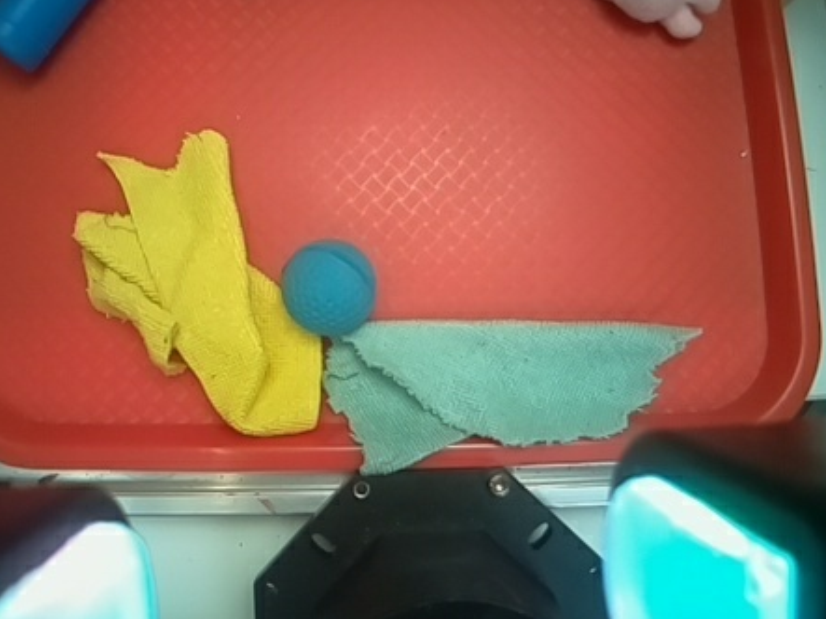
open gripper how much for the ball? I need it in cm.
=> Just about 4.1 cm.
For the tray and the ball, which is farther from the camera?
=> The tray is deeper.
